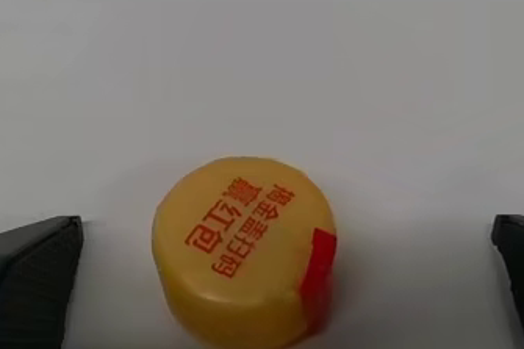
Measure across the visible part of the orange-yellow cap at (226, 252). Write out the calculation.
Physical span ≈ 2.7 cm
Endpoints: (151, 246), (332, 261)
Span in the image = √((332 − 151)² + (261 − 246)²) = 182 px
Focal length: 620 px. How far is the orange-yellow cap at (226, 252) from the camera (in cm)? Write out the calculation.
Distance from the camera = focal length × physical span ÷ span in the image = 620 × 2.7 ÷ 182 = 9.2 cm
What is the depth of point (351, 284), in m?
0.107
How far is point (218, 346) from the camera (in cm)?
9.9
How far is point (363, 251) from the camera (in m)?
0.110
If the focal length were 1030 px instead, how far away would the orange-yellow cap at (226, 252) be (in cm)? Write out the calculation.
Distance from the camera = focal length × physical span ÷ span in the image = 1030 × 2.7 ÷ 182 = 15.3 cm
